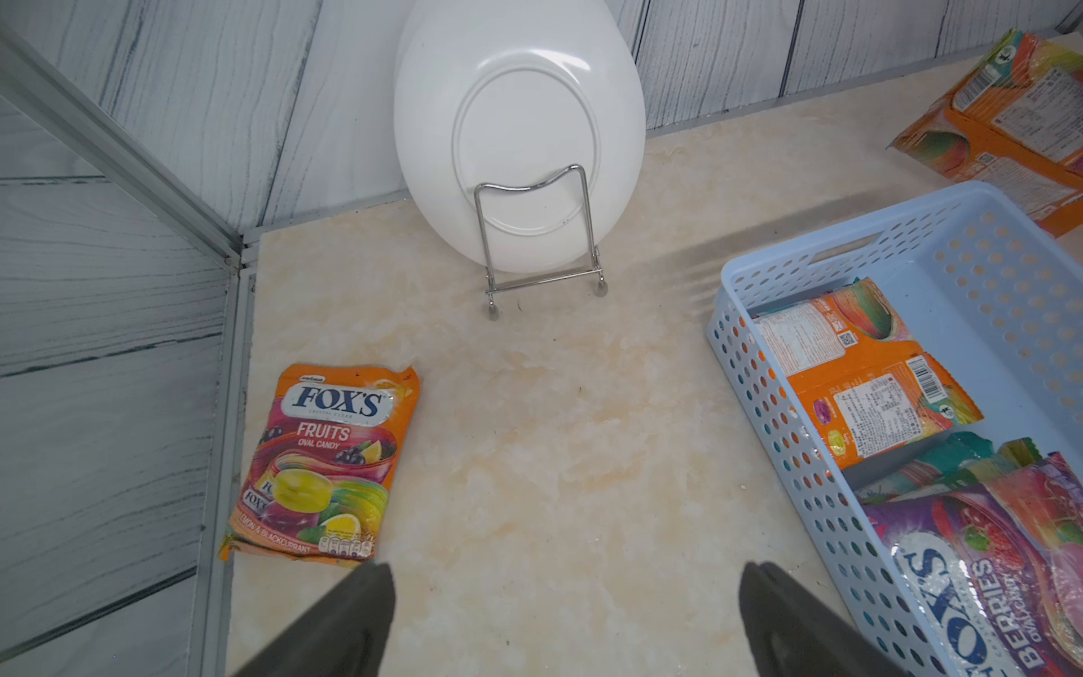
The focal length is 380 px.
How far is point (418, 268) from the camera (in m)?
0.410
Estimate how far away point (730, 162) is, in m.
0.445
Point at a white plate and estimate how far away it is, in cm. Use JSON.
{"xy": [516, 78], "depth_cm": 25.8}
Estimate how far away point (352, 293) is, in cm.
40.3
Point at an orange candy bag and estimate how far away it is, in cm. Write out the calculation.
Pixel: (310, 509)
Opposite edges: (258, 446), (391, 484)
Size in the image = sqrt((391 - 258)**2 + (484 - 446)**2) = 138 px
Actual size ~ 11.7 cm
Distance from the camera = focal length * actual size / size in the image = 380 * 11.7 / 138 = 32.2 cm
